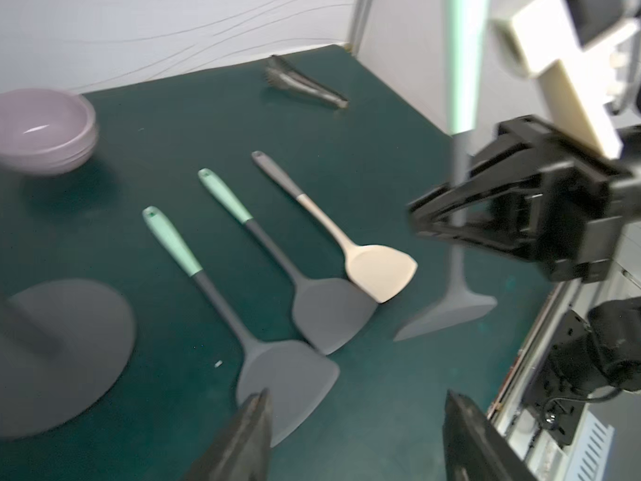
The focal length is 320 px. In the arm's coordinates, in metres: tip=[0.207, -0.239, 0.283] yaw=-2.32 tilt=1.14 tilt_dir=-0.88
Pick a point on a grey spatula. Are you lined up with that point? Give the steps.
Grey spatula: at (283, 366)
Spot straight below the gripper: (278, 465)
Offset right in the picture ≈ -0.009 m
Offset up in the picture ≈ 0.082 m
Picture right, in the arm's axes = (cos(yaw), sin(yaw)) = (cos(-2.32), sin(-2.32)) = (-0.681, -0.732)
Picture up, in the arm's axes = (-sin(yaw), cos(yaw)) = (0.732, -0.681)
Move = offset right × picture right + offset up × picture up = -0.009 × (-0.681, -0.732) + 0.082 × (0.732, -0.681) = (0.066, -0.049) m
Goal = tip + move = (0.207, -0.239) + (0.066, -0.049) = (0.273, -0.288) m
Length of the move = √(0.066² + (-0.049)²) = 0.082 m
Lined up (within 0.02 m)? 0.082 ≥ 0.02, so no
